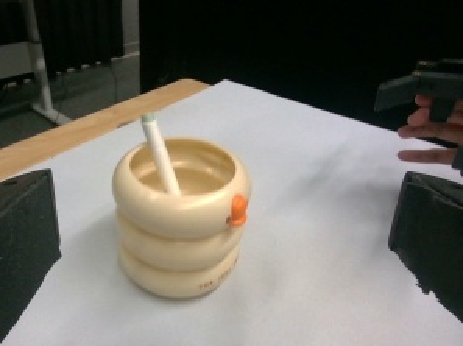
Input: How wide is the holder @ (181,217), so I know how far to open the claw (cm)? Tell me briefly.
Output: The holder @ (181,217) is roughly 10.6 cm across.
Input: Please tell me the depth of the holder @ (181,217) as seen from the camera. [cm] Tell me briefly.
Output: The range from the camera to the holder @ (181,217) is 21.8 cm.
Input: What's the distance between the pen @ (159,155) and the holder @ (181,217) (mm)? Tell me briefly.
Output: distance from the pen @ (159,155) to the holder @ (181,217) is roughly 45 mm
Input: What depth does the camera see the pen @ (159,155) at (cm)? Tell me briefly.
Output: The camera sees the pen @ (159,155) at a depth of 22.9 cm.
